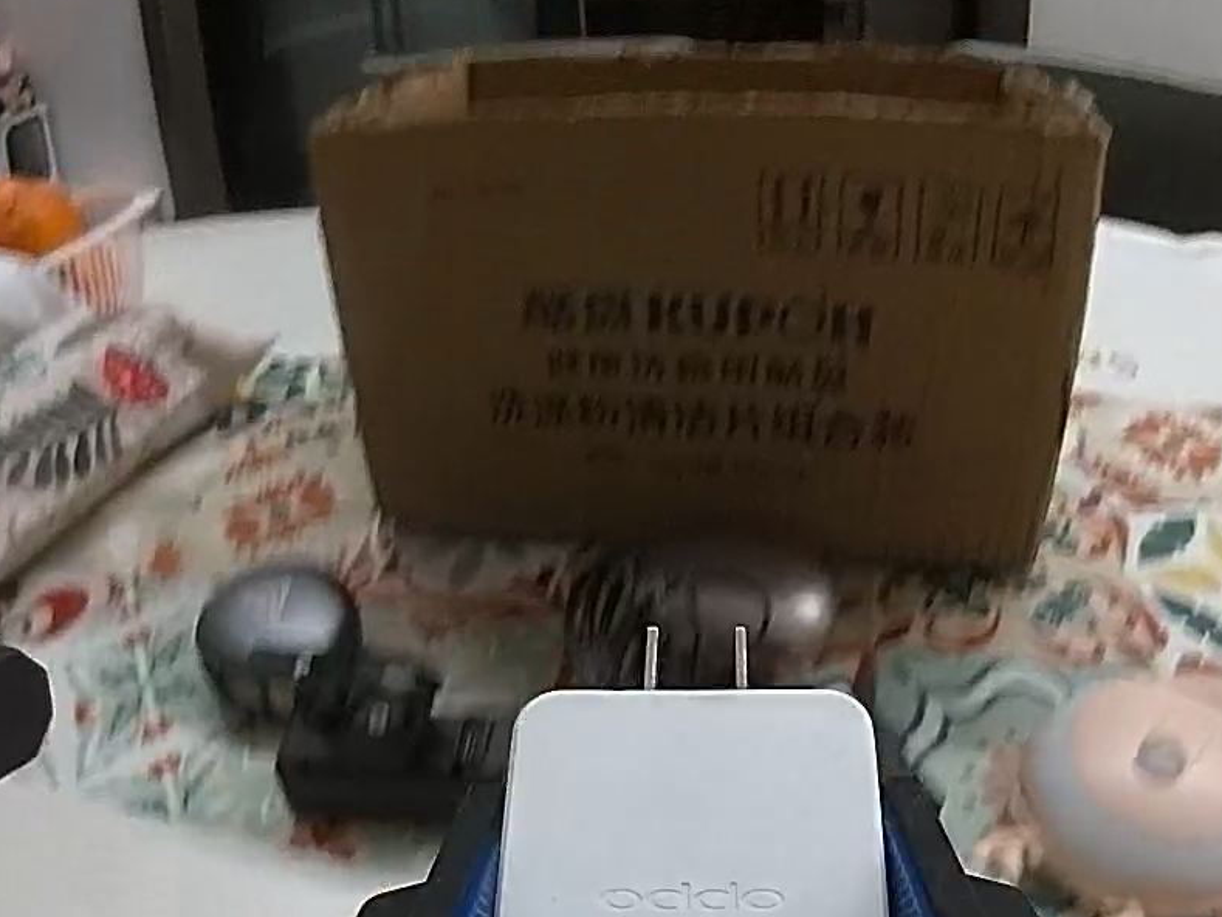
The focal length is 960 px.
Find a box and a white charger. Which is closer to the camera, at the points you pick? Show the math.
Box: at (773, 293), depth ≈ 25.2 cm
White charger: at (688, 896), depth ≈ 9.3 cm
Depths: 9.3 < 25.2
Answer: white charger
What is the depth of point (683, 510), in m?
0.304
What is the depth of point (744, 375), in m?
0.269
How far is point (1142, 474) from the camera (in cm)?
35.8
